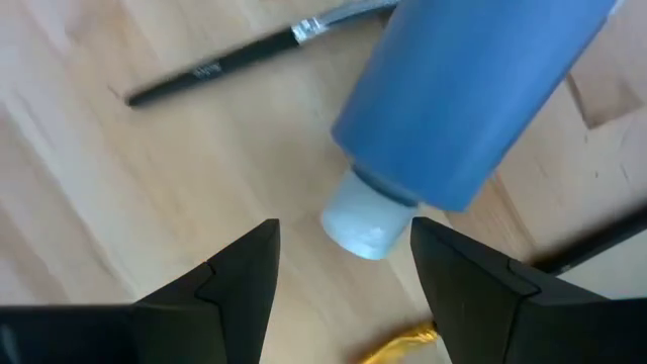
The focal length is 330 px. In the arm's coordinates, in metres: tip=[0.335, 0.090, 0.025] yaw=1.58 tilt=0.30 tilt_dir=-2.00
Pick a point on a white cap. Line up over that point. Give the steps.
White cap: at (365, 218)
Spot straight below the gripper: (353, 235)
Error right in the image ≈ 0.003 m
Error up in the image ≈ 0.007 m
Image right, in the arm's axes = (cos(yaw), sin(yaw)) = (cos(1.58), sin(1.58)) = (-0.009, 1.000)
Image up, in the arm's axes = (-sin(yaw), cos(yaw)) = (-1.000, -0.009)
Move = error right * image right + error up * image up = 0.003 * (-0.009, 1.000) + 0.007 * (-1.000, -0.009) = (-0.007, 0.003) m
Target = tip + move = (0.335, 0.090) + (-0.007, 0.003) = (0.328, 0.093) m
Length of the move = sqrt((-0.007)^2 + 0.003^2) = 0.008 m
Lined up before moving (within 0.02 m)? 0.008 < 0.02, so yes
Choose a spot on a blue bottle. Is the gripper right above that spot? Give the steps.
Blue bottle: at (472, 60)
Spot straight below the gripper: (353, 235)
Error right in the image ≈ 0.030 m
Error up in the image ≈ 0.054 m
Image right, in the arm's axes = (cos(yaw), sin(yaw)) = (cos(1.58), sin(1.58)) = (-0.009, 1.000)
Image up, in the arm's axes = (-sin(yaw), cos(yaw)) = (-1.000, -0.009)
Move = error right * image right + error up * image up = 0.030 * (-0.009, 1.000) + 0.054 * (-1.000, -0.009) = (-0.054, 0.030) m
Target = tip + move = (0.335, 0.090) + (-0.054, 0.030) = (0.281, 0.120) m
Length of the move = sqrt((-0.054)^2 + 0.030^2) = 0.062 m
Lined up (within 0.02 m)? 0.062 >= 0.02, so no
